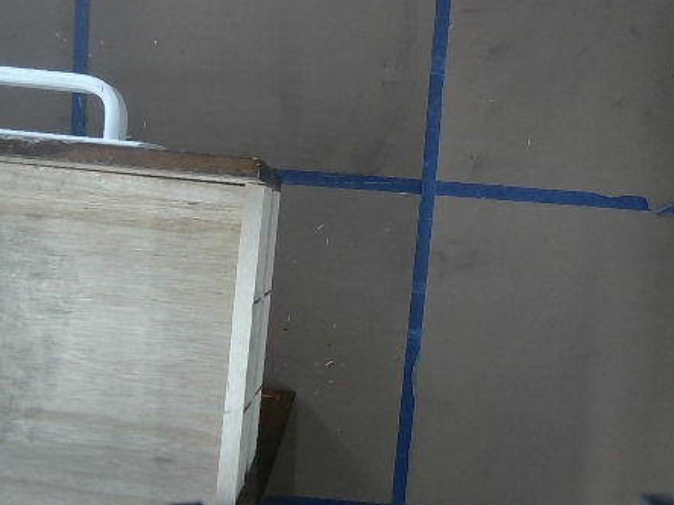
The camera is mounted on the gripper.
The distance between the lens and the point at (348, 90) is 48 cm.
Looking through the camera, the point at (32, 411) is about 39 cm away.
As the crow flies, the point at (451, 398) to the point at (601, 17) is 28 cm.
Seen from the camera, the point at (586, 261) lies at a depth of 49 cm.
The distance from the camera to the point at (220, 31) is 48 cm.
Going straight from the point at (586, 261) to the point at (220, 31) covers 30 cm.
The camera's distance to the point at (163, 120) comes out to 49 cm.
